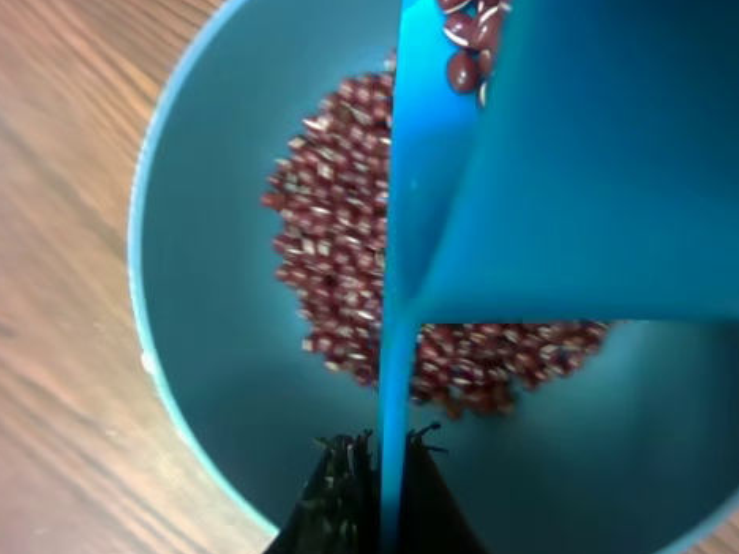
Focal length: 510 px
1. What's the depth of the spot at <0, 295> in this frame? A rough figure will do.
30 cm.
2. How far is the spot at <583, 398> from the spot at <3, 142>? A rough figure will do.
32 cm.
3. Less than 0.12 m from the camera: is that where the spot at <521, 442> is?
No.
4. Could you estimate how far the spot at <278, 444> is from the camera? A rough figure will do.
16 cm.
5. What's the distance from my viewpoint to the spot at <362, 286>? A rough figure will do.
18 cm.
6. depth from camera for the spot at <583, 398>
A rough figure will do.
17 cm.
